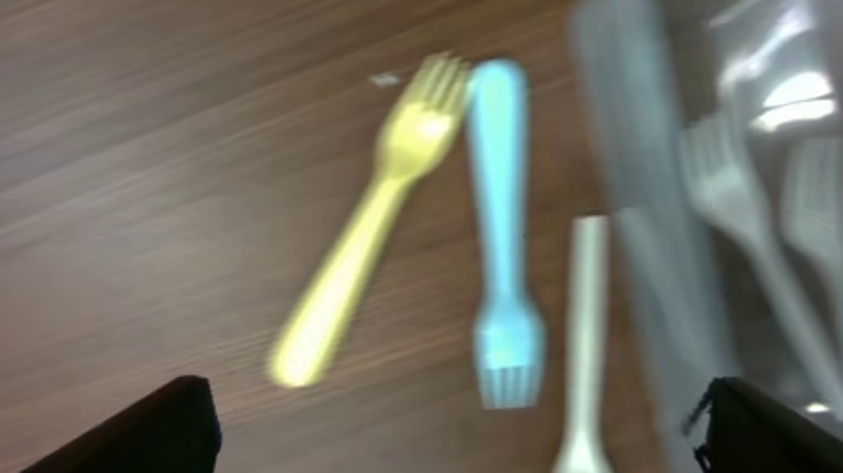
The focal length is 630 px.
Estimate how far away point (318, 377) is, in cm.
28.2
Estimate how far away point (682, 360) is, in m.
0.29
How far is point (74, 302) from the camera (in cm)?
27.5
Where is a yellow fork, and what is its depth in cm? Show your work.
Pixel: (428, 114)
Edge pixels: (291, 388), (456, 57)
Size in pixels = √((456 − 291)² + (388 − 57)²) = 370 px
True size ≈ 16.4 cm
Depth = focal length × true size ÷ size in pixels = 630 × 16.4 ÷ 370 = 27.9 cm
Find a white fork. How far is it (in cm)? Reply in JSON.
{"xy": [722, 183], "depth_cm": 29.0}
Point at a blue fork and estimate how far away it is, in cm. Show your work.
Pixel: (509, 337)
Edge pixels: (503, 60), (510, 406)
Size in pixels = √((510 − 503)² + (406 − 60)²) = 346 px
True size ≈ 15.8 cm
Depth = focal length × true size ÷ size in pixels = 630 × 15.8 ÷ 346 = 28.8 cm
